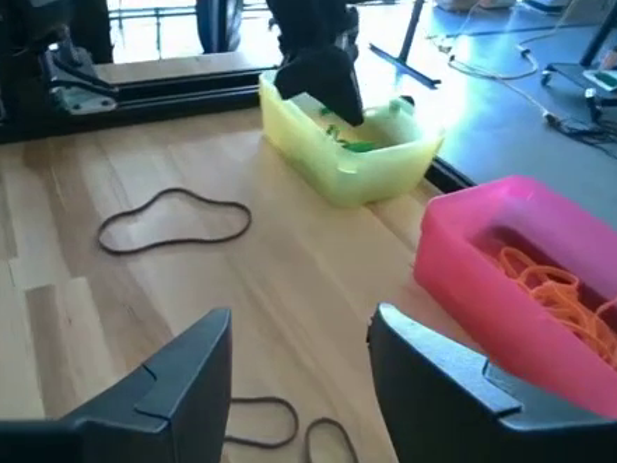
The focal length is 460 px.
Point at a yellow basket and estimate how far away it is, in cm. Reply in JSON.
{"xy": [356, 178], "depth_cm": 41.2}
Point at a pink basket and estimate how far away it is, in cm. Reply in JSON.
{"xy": [504, 213], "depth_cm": 40.4}
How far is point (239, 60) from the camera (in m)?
0.686
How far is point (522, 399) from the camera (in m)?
0.063
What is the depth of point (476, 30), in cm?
383.1
